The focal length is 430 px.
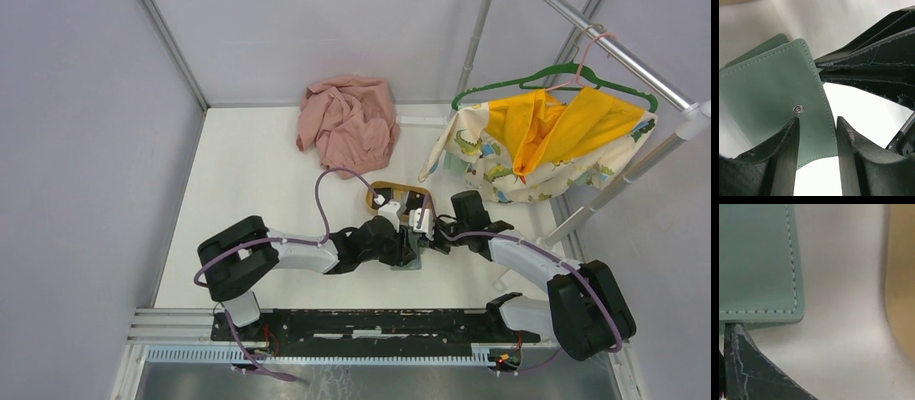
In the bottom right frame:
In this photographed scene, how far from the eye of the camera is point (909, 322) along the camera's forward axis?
0.18 metres

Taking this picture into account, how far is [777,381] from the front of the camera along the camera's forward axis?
0.296 ft

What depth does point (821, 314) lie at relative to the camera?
0.19 meters

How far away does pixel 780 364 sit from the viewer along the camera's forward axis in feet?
0.61

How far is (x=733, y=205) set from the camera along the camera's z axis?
0.478ft

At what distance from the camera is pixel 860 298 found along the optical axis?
0.20m

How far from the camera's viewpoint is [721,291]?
13.6 cm

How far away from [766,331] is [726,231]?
55 mm

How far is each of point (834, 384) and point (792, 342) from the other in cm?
2.6

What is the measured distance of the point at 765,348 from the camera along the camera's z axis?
0.601ft

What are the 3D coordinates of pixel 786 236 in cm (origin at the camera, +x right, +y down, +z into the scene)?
(-1.1, -2.2, 14.7)

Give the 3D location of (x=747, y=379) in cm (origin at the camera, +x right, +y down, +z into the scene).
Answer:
(-1.5, 1.6, 8.9)

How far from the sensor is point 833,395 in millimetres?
195

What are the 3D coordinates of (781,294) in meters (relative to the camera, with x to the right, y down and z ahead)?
(-0.012, -0.003, 0.141)

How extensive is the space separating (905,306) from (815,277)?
0.04 m

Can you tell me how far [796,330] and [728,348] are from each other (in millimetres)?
79
